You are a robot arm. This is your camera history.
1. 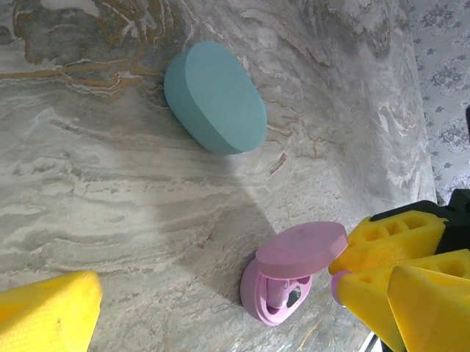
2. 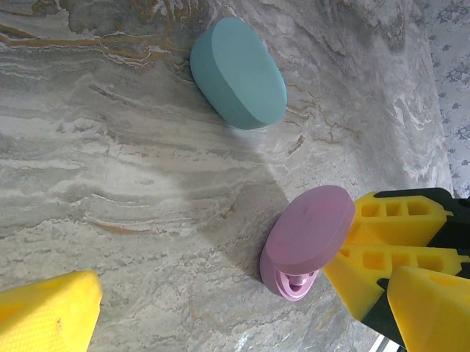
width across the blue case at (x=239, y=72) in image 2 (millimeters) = 43
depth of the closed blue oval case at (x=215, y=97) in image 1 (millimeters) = 134
